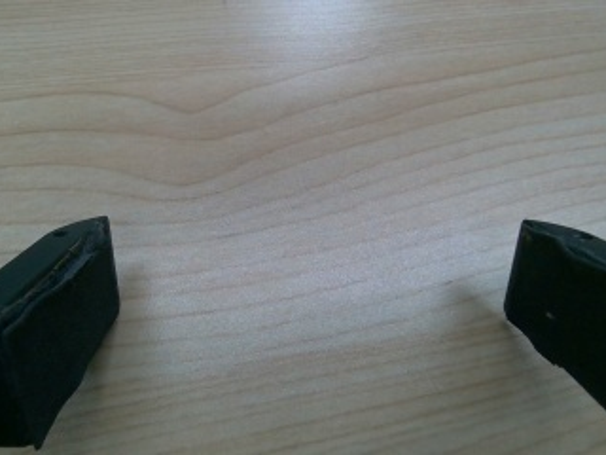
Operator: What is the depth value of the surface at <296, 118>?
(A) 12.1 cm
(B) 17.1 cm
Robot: A
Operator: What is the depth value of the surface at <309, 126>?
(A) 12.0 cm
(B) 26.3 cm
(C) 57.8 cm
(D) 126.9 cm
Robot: A
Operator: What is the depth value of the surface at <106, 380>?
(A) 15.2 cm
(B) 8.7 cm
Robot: B
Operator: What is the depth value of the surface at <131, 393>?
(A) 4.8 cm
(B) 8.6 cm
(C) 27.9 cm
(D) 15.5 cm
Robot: B
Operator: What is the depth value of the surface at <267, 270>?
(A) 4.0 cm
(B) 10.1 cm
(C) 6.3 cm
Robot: B
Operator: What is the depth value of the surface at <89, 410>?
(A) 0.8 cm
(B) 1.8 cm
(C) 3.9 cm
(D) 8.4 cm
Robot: D
